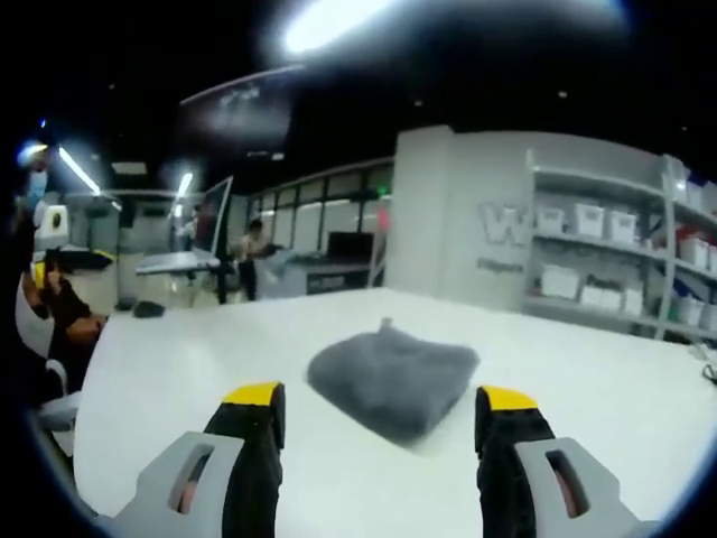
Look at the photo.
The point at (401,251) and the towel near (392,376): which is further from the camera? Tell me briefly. That's the point at (401,251).
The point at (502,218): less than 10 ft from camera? Yes
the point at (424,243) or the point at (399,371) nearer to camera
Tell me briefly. The point at (399,371), I think.
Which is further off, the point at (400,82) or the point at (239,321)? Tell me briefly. The point at (400,82) is more distant.
